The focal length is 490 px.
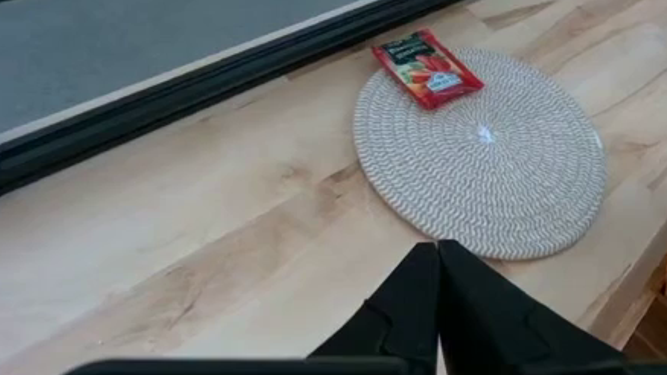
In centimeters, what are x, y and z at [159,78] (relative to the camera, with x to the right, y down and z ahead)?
(-12.0, -7.6, 35.8)

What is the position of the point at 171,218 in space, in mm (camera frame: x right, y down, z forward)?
(-97, 19, 313)

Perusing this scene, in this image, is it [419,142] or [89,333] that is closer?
[89,333]

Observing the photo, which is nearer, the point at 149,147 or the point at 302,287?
the point at 302,287

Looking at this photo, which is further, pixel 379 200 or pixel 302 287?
pixel 379 200

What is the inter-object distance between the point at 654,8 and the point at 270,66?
0.432 m

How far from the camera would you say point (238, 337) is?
277 mm

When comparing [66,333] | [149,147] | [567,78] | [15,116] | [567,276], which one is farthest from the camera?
[15,116]

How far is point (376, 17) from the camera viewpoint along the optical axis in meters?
0.412

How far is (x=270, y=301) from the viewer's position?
0.949 feet

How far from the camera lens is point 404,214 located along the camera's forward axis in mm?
322

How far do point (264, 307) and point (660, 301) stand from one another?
0.222 meters

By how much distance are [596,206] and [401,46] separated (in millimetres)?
197

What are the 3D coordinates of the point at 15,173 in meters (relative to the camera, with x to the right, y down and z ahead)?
(-0.182, -0.009, 0.308)

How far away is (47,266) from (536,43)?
42.0 cm

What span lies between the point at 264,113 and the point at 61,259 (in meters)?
0.155

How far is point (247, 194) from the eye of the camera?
1.071 ft

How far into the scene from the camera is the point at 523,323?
2.57 inches

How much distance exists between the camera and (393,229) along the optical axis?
322mm

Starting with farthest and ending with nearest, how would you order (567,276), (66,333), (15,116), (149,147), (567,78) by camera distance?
(15,116)
(567,78)
(149,147)
(567,276)
(66,333)

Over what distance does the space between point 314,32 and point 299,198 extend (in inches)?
5.68

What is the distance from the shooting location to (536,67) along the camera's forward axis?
42.5 centimetres

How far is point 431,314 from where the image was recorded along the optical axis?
7.1cm
